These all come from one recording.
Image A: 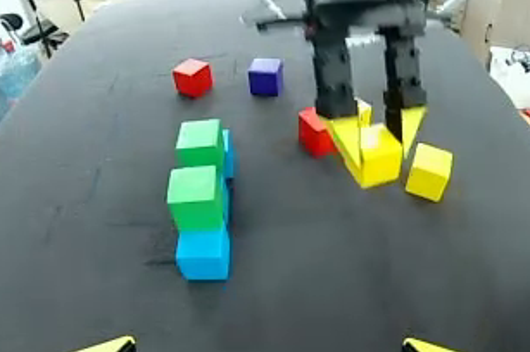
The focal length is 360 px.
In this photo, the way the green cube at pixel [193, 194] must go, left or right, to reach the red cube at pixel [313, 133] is right.
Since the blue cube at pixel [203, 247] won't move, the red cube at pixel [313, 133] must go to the left in the image to meet it.
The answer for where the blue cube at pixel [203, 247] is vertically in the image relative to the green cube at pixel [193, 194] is down.
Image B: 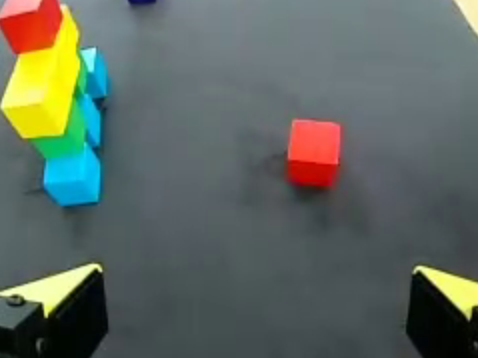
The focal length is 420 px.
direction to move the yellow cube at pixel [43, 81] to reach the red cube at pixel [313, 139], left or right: right
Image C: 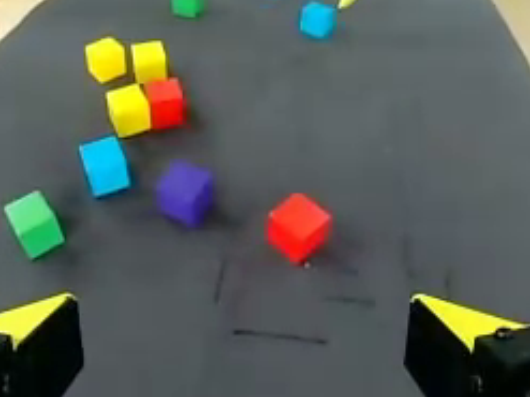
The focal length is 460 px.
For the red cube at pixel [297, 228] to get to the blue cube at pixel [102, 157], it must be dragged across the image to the left.
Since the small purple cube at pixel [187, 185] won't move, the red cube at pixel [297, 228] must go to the left in the image to meet it.
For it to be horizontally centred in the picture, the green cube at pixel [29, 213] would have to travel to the right.
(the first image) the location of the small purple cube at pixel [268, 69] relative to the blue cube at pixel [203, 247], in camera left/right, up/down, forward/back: 4 cm to the right, 17 cm up and 13 cm forward
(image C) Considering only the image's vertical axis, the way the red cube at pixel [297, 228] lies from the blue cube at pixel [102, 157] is down.
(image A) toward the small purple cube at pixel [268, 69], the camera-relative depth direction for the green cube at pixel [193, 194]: farther
